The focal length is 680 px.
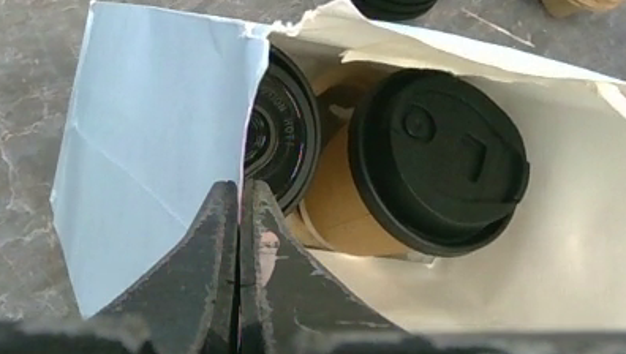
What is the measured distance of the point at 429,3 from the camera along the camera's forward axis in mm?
513

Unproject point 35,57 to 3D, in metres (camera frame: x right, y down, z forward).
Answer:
(-0.176, -0.075, 0.413)

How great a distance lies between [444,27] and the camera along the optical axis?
1.815 ft

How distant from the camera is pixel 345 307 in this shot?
0.085 m

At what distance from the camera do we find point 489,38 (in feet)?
1.863

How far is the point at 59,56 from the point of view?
41.9 cm

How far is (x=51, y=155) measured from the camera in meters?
0.393

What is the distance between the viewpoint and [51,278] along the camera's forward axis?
370mm

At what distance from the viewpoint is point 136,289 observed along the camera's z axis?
3.53 inches

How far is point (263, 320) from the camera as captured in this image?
0.260 ft
